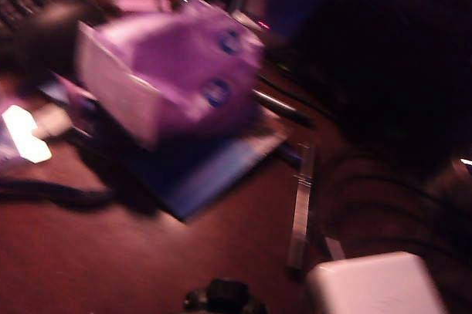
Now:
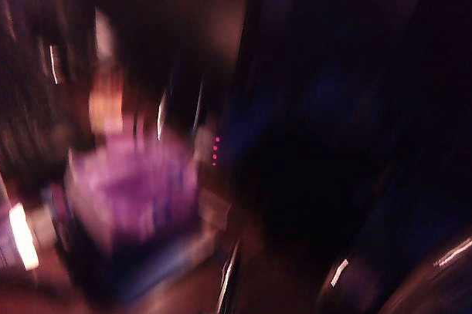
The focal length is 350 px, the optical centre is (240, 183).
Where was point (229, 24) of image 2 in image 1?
out of view
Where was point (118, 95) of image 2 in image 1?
out of view
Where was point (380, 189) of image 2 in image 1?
out of view
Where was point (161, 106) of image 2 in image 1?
out of view
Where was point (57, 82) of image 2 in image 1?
out of view
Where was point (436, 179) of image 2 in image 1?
out of view
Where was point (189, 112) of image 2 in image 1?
out of view
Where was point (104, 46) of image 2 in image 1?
out of view
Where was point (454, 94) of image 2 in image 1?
out of view
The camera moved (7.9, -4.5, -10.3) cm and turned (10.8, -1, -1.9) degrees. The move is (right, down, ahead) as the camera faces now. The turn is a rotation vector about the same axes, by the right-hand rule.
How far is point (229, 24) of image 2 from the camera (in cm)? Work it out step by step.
Same point in image 1: out of view, so can't triangulate
Depth by eye ≈ 47.0 cm
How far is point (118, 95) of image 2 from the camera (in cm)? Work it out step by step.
Same point in image 1: out of view, so can't triangulate
Depth by eye ≈ 62.3 cm
